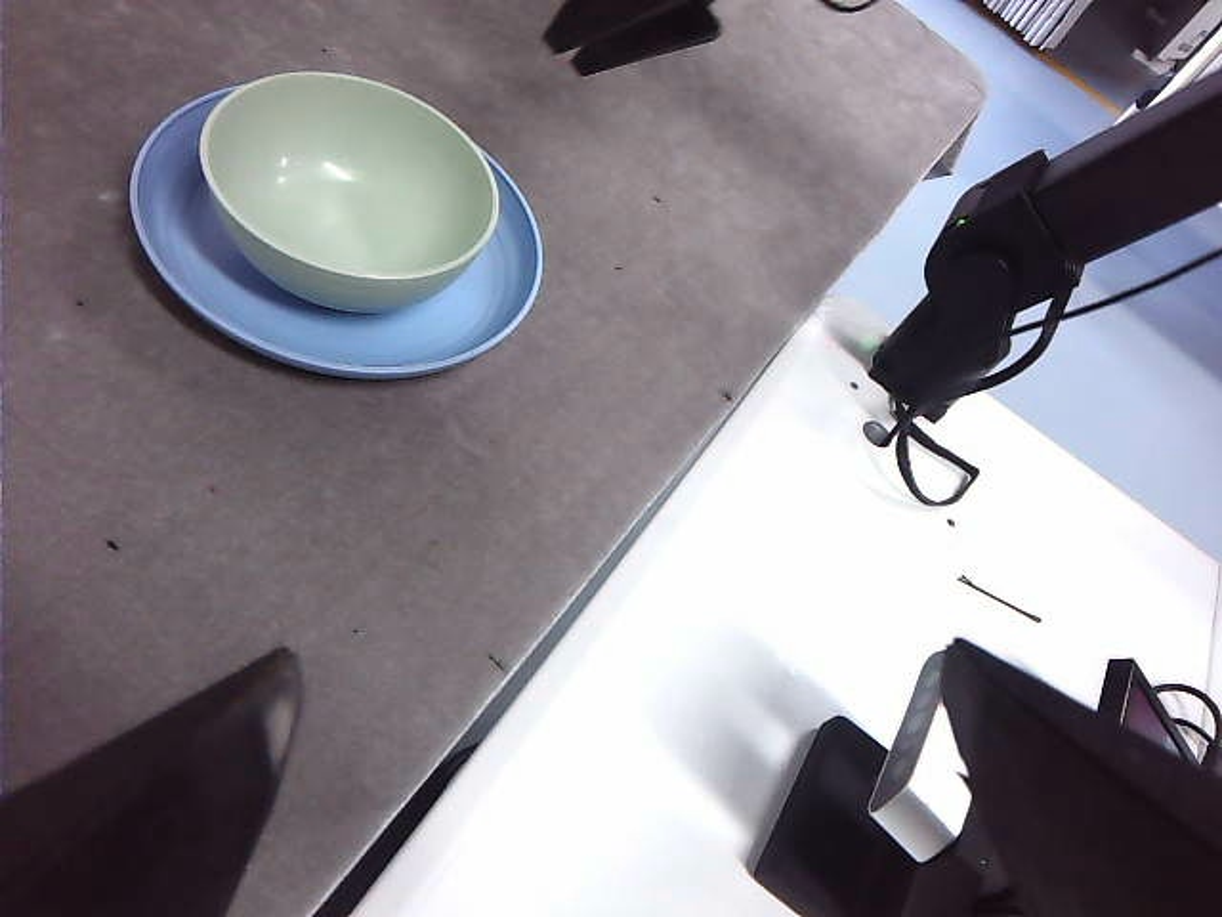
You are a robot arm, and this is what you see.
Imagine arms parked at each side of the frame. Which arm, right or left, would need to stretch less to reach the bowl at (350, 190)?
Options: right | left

left

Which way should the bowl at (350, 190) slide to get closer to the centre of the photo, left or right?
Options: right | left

right

